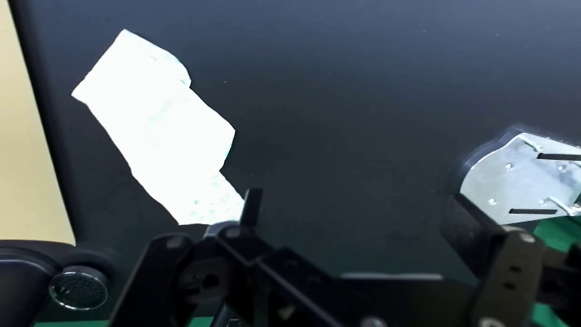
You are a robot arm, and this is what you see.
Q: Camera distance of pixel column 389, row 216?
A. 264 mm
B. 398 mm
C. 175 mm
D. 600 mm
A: D
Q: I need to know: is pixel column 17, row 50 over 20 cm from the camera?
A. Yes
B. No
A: A
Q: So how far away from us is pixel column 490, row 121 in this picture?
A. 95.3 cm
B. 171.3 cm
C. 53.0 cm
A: C
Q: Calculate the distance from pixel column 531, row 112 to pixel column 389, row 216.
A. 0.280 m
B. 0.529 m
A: A
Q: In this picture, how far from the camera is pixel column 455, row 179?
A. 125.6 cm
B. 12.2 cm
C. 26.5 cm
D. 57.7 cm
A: D
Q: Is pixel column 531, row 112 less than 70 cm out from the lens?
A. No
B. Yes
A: B
